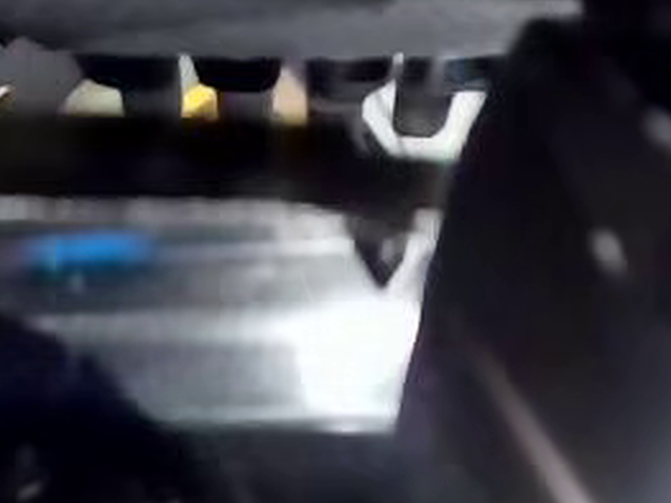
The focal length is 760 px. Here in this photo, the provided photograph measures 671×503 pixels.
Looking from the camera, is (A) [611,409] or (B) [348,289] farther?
(B) [348,289]

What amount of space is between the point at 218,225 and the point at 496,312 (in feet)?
0.14

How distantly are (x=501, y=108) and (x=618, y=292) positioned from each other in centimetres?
1.7

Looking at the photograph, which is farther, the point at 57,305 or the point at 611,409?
the point at 57,305

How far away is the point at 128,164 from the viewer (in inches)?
3.67

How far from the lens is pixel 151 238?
95 mm

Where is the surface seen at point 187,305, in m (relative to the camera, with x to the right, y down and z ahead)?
(-0.020, 0.007, 0.103)

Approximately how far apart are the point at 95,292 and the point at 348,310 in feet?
0.11

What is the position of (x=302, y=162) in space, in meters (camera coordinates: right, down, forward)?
(-0.004, -0.012, 0.103)

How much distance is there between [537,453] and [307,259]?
4.6 centimetres

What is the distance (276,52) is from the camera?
0.07 metres

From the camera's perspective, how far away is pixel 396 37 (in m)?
0.07

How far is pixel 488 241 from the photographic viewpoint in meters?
0.07

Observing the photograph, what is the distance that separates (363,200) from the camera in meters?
0.10

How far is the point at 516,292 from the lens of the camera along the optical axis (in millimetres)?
63

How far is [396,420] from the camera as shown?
8.1 centimetres

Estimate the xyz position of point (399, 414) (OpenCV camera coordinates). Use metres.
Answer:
(0.006, 0.017, 0.080)

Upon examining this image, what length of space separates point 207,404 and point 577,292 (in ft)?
0.22

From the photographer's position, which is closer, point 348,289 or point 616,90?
point 616,90

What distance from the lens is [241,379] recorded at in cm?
11.0
